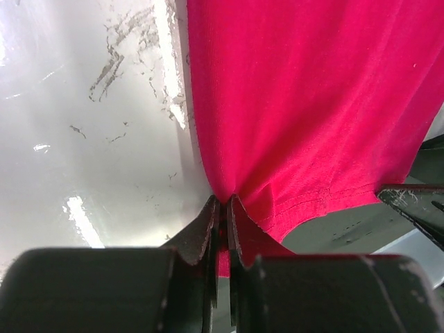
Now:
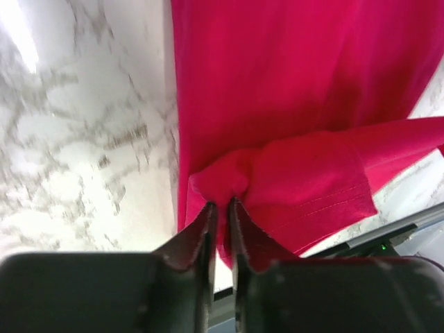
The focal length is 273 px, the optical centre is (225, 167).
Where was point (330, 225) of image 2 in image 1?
moved
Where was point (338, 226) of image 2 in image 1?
moved
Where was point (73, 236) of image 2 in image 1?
out of view
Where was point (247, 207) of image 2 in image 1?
moved
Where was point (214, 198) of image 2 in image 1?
on the gripper
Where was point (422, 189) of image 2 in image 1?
out of view
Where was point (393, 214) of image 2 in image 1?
out of view
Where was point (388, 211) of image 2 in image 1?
out of view
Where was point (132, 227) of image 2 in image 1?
out of view
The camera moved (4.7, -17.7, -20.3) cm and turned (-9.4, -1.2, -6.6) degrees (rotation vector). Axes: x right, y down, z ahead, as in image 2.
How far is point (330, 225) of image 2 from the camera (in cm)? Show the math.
Match in image 1: it moved, so can't triangulate
Depth ≈ 16.3 cm
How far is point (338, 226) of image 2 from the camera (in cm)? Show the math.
Match in image 1: it moved, so can't triangulate
Depth ≈ 16.4 cm
